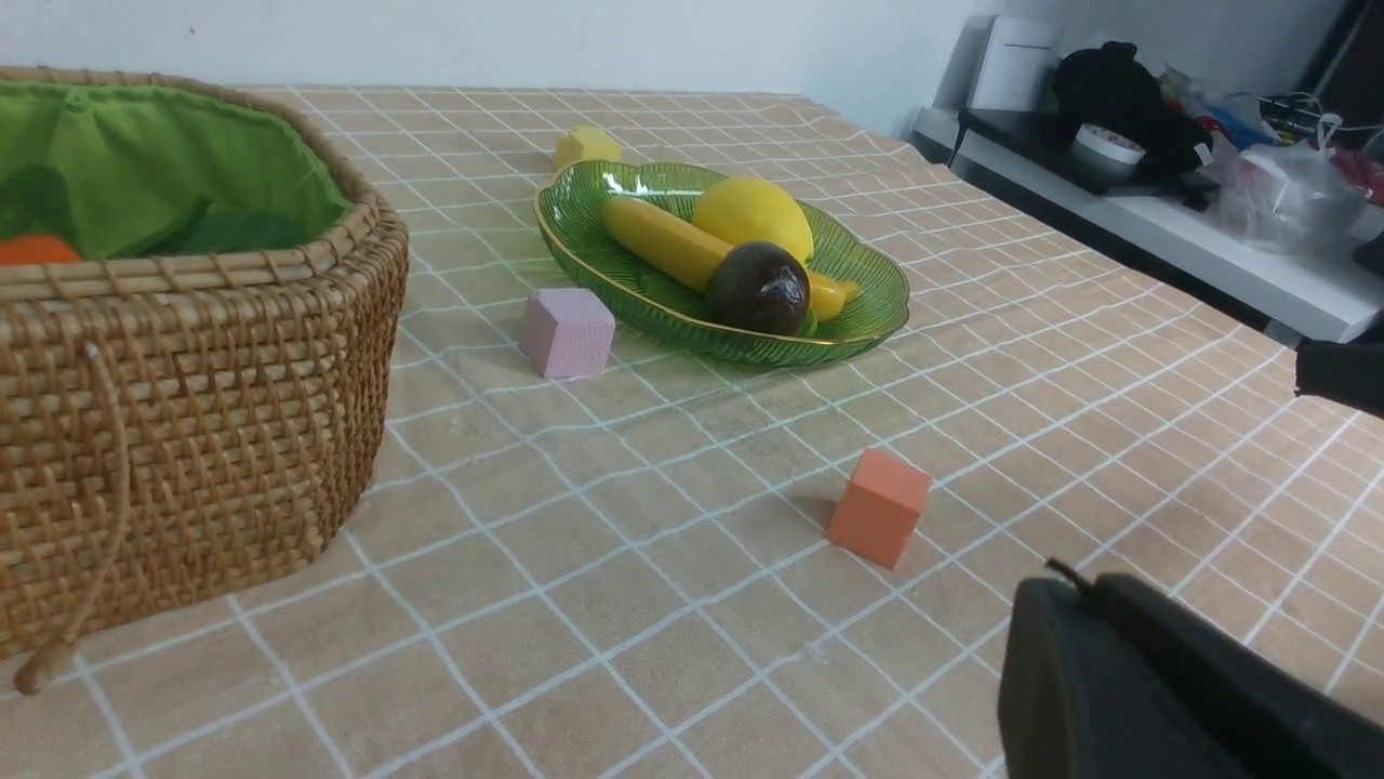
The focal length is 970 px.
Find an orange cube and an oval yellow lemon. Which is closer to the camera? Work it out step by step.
Orange cube: at (881, 504), depth ≈ 45.0 cm
Oval yellow lemon: at (747, 212), depth ≈ 62.8 cm
Depths: 45.0 < 62.8
Answer: orange cube
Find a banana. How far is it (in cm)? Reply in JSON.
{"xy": [665, 241], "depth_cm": 63.9}
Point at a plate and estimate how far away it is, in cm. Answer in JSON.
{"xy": [752, 347], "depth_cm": 56.2}
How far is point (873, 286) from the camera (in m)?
0.664
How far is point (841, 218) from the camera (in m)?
0.880
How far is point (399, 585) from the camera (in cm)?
37.3
